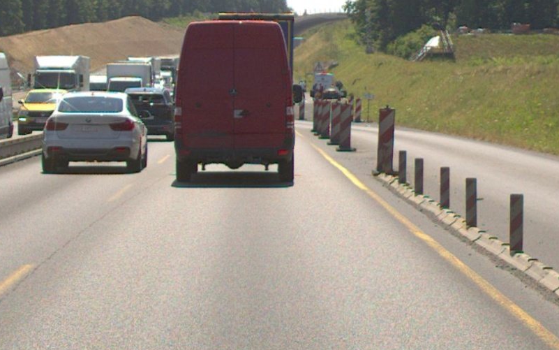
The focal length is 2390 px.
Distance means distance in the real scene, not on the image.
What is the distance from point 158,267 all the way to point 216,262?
0.56m

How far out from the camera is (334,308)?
653 inches

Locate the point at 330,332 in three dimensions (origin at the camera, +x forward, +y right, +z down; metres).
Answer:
(15.01, 0.32, 0.98)

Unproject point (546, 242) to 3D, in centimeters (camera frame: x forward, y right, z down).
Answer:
(2397, 267, 66)

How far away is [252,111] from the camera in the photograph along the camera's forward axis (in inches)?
1486

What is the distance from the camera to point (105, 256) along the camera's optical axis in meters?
21.5

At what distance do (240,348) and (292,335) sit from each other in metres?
0.65

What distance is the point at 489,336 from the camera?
48.7 ft

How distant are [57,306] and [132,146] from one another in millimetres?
26018

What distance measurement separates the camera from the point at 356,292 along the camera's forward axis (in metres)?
18.0

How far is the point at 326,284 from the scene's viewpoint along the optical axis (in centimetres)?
1867

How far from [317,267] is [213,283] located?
1.80m

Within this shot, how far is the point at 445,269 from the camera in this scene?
20.3 meters

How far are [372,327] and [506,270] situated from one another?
4932 mm

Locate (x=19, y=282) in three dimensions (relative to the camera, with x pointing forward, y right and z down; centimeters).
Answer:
(1864, -202, 83)

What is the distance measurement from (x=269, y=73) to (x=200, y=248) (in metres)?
15.4

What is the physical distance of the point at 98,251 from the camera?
880 inches

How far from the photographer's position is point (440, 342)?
14.6 meters
